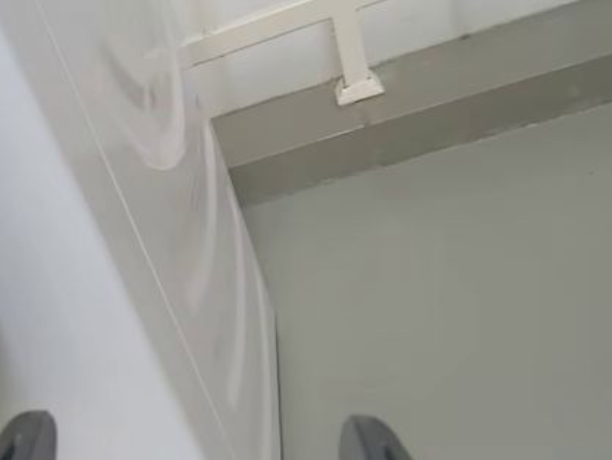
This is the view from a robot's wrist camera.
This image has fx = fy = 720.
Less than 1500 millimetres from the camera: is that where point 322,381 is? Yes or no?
yes
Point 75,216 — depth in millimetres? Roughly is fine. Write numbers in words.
three hundred twenty-eight millimetres
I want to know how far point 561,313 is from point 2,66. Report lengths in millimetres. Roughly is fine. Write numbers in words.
six hundred four millimetres
